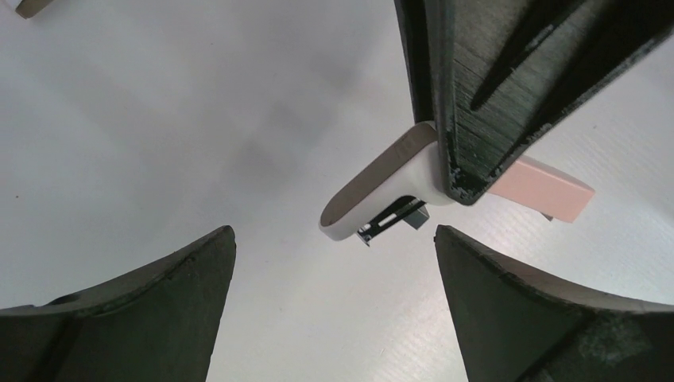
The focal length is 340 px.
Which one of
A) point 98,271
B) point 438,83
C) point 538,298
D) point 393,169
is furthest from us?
point 98,271

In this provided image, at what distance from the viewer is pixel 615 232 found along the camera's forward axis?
9.30 inches

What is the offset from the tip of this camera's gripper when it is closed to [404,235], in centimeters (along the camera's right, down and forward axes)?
(4.5, 1.0, 8.0)

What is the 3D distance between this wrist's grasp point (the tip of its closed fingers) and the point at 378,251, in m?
0.087

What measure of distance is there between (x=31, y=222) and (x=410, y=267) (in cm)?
24.9

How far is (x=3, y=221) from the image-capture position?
0.718 ft

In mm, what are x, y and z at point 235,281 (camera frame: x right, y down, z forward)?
(-69, 57, 226)

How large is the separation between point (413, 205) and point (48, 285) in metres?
0.241

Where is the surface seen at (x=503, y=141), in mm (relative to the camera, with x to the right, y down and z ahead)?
(52, -17, 109)

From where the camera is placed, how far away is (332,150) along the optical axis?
0.228 meters

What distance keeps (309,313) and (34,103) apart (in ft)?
0.737

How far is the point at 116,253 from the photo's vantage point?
22.2 cm

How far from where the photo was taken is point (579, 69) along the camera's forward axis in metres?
0.097

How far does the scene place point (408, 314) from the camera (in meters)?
0.230

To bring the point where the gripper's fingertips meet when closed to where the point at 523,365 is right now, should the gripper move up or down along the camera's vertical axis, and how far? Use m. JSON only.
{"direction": "down", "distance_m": 0.023}

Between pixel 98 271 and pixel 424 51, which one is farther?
pixel 98 271

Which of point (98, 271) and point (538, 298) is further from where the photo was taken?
point (98, 271)

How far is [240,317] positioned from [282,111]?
138mm

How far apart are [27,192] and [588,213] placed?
37.5 cm

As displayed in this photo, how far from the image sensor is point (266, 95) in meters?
0.226

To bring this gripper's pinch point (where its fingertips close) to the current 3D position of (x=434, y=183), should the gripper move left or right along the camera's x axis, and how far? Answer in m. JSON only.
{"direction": "right", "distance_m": 0.036}

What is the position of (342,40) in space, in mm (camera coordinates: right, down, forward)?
(1, -102, 228)

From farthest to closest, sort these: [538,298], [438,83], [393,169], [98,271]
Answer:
[98,271] → [393,169] → [438,83] → [538,298]

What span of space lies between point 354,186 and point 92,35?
0.211 m

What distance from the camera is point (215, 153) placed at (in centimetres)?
22.5

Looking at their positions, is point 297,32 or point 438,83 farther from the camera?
point 297,32

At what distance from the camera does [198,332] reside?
4.30 inches
